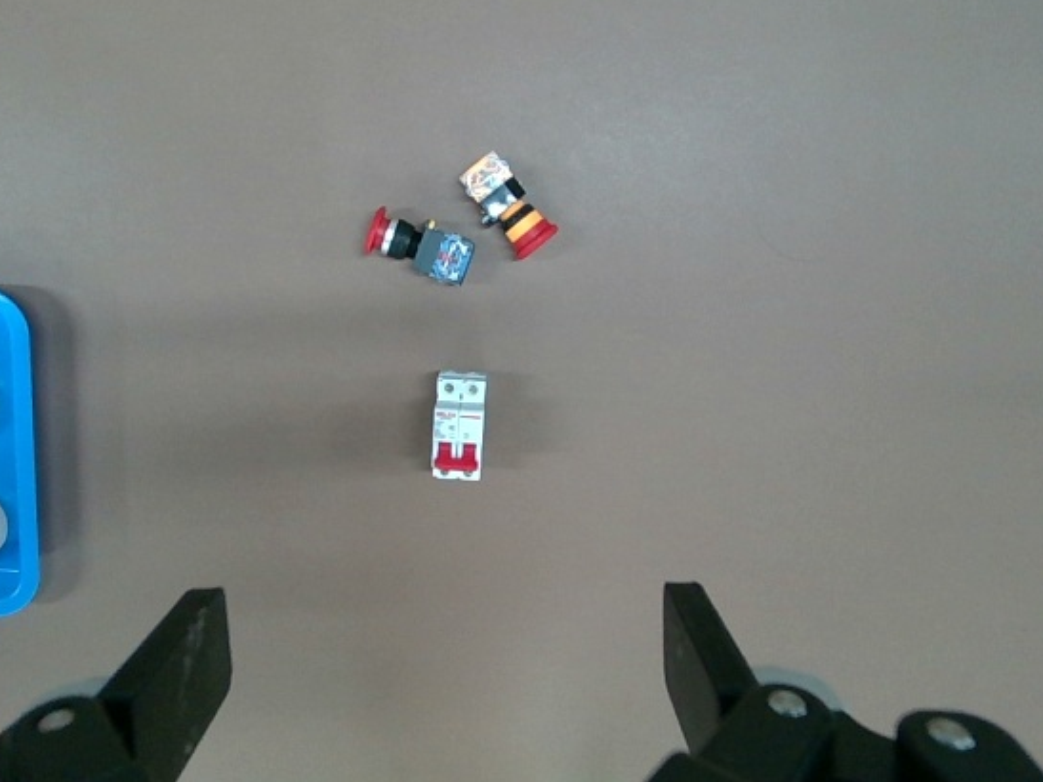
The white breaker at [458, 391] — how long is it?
about 3 in

